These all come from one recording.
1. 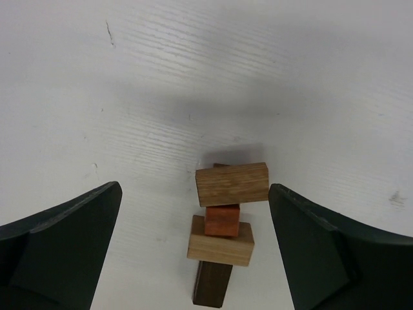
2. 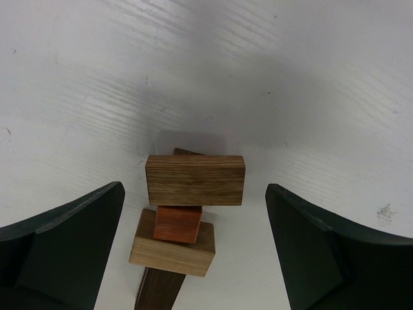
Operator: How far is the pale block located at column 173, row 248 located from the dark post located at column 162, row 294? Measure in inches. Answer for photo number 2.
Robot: About 2.1 inches.
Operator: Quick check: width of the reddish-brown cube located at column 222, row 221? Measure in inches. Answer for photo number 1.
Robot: About 1.2 inches.
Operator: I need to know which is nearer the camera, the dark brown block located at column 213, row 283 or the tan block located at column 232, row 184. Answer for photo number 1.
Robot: The tan block.
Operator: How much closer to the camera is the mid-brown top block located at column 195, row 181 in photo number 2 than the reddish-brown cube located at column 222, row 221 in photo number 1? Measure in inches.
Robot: 2.7 inches.
